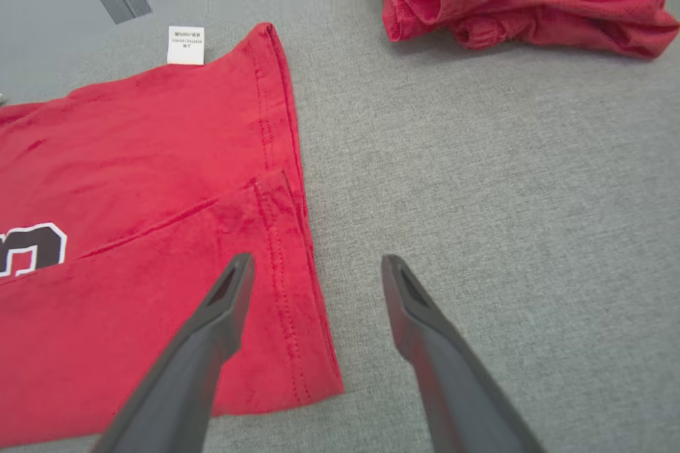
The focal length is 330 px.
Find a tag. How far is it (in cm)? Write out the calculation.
Pixel: (187, 37)
Endpoints: (168, 44), (203, 46)
Apparent size = sqrt((203 - 168)**2 + (46 - 44)**2) = 35 px
Physical size ~ 2.5 cm
Distance = focal length * physical size / apparent size = 330 * 2.5 / 35 = 23.6 cm
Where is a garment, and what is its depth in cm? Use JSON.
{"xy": [137, 183], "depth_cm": 18.8}
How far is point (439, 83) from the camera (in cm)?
19.2
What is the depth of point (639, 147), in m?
0.152
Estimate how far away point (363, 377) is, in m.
0.131
